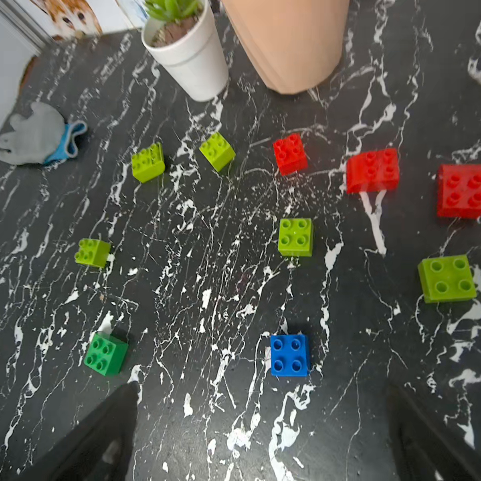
### Does the blue brick measure less than 2.3 inches from side to side?
Options: No | Yes
Yes

### gripper aperture needed for the red bricks at pixel 372,170?
Options: 0.9 inches | 1.9 inches | 3.9 inches | 0.4 inches
1.9 inches

### Set the gripper width for the lime green brick at pixel 296,236: how wide is it?
Options: 1.3 inches | 0.6 inches
1.3 inches

### how far away is the red bricks at pixel 372,170 from the camera in this shot
Options: 49.4 inches | 10.2 inches | 17.3 inches | 29.2 inches
10.2 inches

